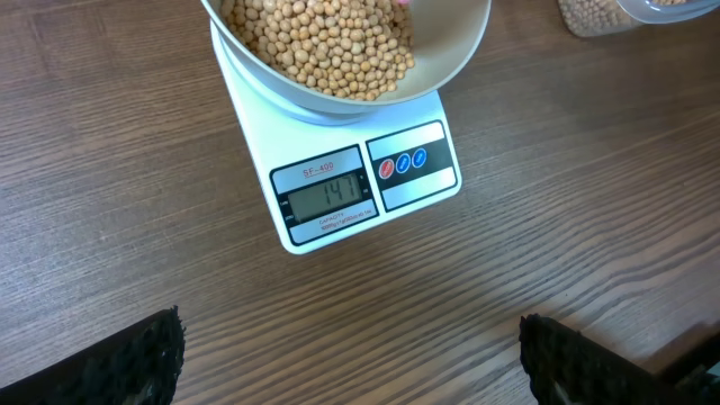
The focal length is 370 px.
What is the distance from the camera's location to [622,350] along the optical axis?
353 millimetres

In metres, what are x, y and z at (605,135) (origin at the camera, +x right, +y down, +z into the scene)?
(0.248, -0.069, 0.369)

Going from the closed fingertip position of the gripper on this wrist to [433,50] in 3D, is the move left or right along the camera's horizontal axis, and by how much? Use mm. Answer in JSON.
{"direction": "right", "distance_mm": 47}

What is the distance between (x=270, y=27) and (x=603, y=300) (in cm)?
37.5

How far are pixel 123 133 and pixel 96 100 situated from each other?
0.086 feet

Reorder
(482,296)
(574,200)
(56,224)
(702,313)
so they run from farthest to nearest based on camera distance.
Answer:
1. (702,313)
2. (574,200)
3. (482,296)
4. (56,224)

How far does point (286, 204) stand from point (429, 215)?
0.119 meters

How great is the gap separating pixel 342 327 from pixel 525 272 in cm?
17.3

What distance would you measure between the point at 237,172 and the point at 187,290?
0.283ft

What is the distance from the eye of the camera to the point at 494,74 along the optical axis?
33.3 cm

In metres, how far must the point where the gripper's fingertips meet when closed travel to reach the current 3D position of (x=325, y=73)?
0.173

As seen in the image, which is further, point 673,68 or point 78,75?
point 673,68

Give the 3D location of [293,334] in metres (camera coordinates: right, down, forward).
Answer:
(-0.049, 0.094, 0.260)

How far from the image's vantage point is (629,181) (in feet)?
1.226

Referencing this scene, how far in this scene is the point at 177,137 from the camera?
24.8cm

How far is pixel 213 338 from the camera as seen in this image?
0.802 ft

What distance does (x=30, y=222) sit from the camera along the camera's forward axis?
0.219m

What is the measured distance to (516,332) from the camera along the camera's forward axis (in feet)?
1.042

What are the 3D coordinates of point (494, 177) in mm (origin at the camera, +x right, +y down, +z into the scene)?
(117, -23, 323)

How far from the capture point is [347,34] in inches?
8.84

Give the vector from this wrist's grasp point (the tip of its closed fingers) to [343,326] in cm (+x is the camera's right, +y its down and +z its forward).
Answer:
(-1.3, 5.8, 17.6)

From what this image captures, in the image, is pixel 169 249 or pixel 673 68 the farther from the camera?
pixel 673 68

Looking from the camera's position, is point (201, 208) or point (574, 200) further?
point (574, 200)

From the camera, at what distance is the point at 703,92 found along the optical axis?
42.0 centimetres

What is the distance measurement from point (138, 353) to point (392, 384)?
0.239 metres

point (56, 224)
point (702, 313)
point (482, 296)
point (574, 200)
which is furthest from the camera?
point (702, 313)

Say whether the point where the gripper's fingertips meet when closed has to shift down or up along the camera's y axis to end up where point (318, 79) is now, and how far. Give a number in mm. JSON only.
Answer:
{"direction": "up", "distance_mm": 109}
